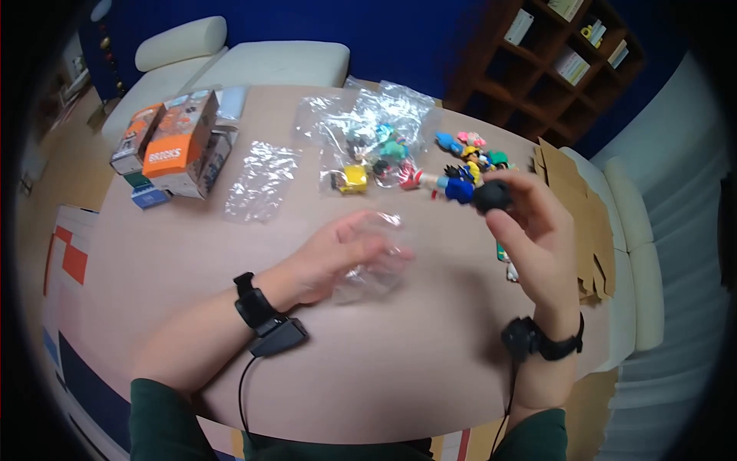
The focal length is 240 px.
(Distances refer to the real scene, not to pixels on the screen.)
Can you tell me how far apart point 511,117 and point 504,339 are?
1.766 meters

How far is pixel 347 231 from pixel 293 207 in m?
0.124

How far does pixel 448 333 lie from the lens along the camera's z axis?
0.280 meters

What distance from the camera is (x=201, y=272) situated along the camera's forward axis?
236 millimetres

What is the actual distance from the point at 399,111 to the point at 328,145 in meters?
0.129

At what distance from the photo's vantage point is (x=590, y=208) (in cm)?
39.8

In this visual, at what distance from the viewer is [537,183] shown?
155 mm

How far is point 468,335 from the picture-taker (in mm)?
280

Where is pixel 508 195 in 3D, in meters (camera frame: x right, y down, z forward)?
(0.104, -0.030, 0.162)

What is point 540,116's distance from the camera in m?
1.289

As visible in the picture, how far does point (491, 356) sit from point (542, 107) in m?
1.771

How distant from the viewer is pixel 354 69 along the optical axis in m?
1.757

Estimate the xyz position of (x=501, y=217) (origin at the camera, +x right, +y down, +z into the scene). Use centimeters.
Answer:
(9.7, -1.2, 16.2)

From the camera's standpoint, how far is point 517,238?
6.18 inches

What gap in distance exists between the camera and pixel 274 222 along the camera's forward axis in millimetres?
313

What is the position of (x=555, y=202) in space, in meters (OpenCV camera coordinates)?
(0.144, -0.024, 0.146)
